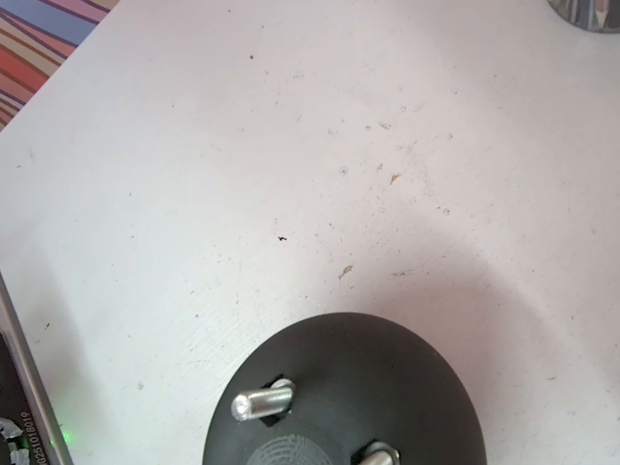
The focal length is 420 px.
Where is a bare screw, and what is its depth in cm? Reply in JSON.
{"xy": [259, 403], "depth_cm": 13.1}
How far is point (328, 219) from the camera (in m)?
0.277
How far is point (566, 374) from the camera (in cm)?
22.1
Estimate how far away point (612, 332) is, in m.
0.219
